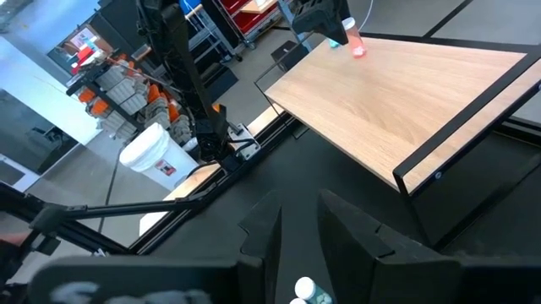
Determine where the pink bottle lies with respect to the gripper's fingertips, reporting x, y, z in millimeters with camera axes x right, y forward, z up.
(132, 347, 204)

